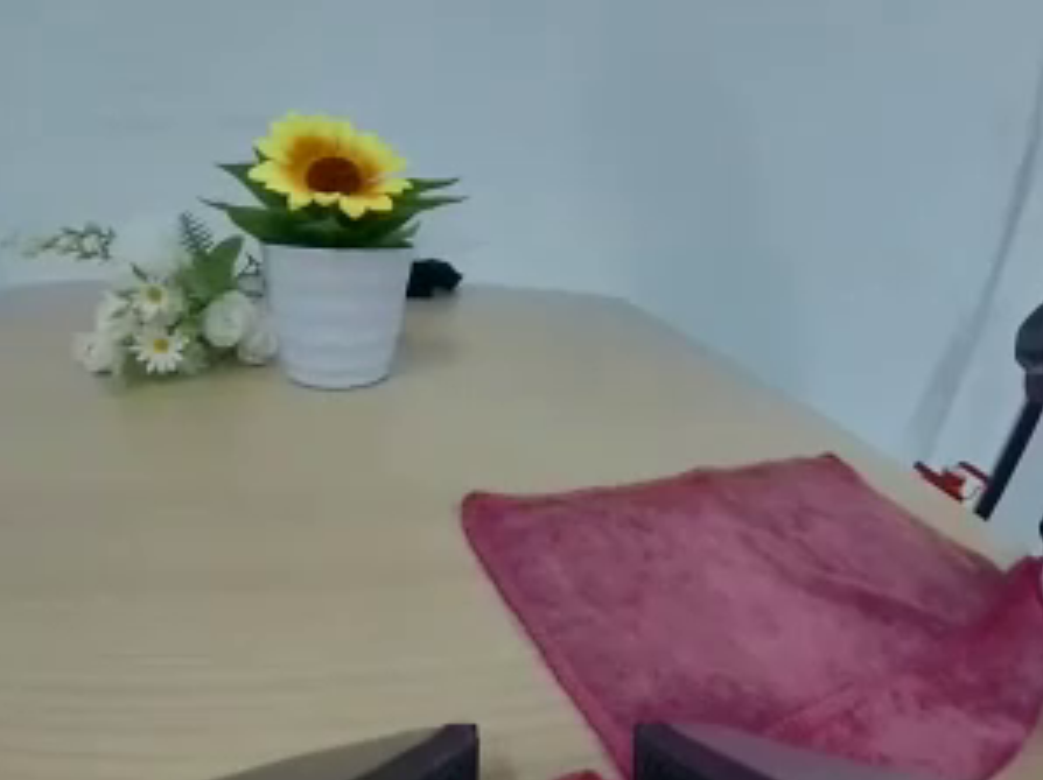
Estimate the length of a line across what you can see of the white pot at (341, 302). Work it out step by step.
Actual span ≈ 8.5 cm
Edges: (276, 315), (402, 319)
Apparent span = √((402 - 276)² + (319 - 315)²) = 126 px
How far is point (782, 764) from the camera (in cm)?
8.4
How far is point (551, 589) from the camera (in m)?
0.207
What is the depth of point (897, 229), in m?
0.997
